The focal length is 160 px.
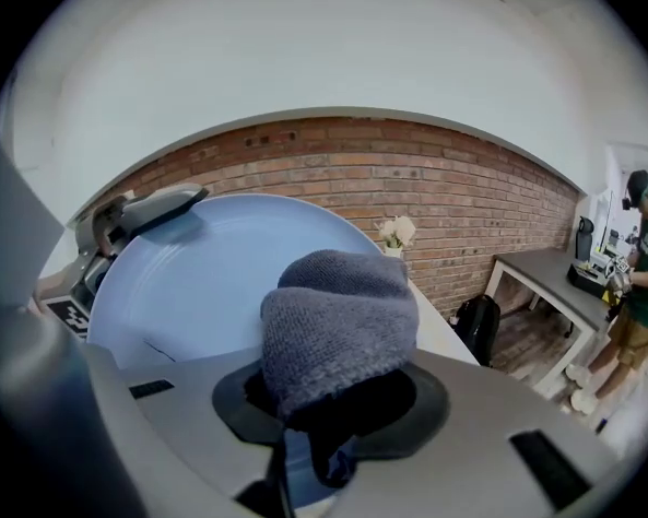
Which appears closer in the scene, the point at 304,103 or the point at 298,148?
the point at 304,103

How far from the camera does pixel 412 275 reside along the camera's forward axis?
0.88 meters

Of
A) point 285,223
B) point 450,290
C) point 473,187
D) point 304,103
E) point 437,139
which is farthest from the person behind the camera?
point 450,290

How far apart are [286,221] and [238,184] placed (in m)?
0.70

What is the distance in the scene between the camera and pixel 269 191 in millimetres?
707

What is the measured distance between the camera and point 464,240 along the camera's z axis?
2.613 feet

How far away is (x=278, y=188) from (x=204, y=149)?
0.44 metres

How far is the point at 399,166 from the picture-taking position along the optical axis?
0.66 metres

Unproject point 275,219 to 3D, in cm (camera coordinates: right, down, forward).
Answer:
(-5.3, -4.3, 17.4)

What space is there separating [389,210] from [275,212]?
27.35 inches

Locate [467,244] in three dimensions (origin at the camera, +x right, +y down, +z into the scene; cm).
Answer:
(86.4, -8.4, 80.4)

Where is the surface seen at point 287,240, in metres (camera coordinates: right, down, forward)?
(-0.038, -0.019, 0.170)

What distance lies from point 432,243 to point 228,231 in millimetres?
944

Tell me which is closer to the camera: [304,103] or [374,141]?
[304,103]

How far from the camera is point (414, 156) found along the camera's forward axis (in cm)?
64.0

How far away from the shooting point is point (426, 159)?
25.22 inches

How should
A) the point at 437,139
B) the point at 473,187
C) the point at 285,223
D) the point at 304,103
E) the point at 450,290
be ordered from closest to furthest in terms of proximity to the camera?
the point at 285,223, the point at 304,103, the point at 437,139, the point at 473,187, the point at 450,290

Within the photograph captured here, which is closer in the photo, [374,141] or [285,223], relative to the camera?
[285,223]

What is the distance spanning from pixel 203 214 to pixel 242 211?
4.1 centimetres

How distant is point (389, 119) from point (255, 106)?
567 mm

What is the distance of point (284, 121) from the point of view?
1.918 ft

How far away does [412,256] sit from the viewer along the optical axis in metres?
0.83

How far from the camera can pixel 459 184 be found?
2.223ft
